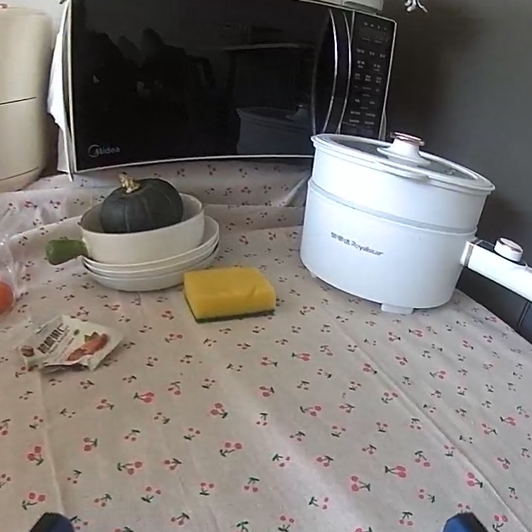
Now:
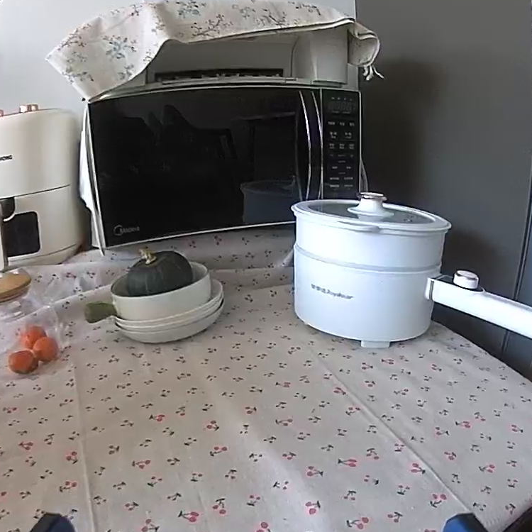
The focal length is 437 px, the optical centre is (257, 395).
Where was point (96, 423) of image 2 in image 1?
[65, 403]
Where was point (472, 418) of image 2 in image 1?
[515, 414]
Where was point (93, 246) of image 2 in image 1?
[60, 170]
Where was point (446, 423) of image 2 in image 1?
[491, 418]
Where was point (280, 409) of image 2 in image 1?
[303, 391]
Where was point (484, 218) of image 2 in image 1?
[516, 183]
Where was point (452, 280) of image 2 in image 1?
[493, 248]
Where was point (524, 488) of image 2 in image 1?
out of view
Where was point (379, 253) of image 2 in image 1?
[421, 206]
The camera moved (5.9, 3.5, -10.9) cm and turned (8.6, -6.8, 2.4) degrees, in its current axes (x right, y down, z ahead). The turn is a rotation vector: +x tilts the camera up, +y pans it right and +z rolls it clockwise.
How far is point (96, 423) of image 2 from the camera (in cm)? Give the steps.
Match in image 1: (65, 403)
Lens distortion: too large to triangulate
Depth ≈ 46.4 cm
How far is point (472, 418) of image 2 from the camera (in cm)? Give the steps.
Match in image 1: (515, 414)
Lens distortion: too large to triangulate
Depth ≈ 45.0 cm
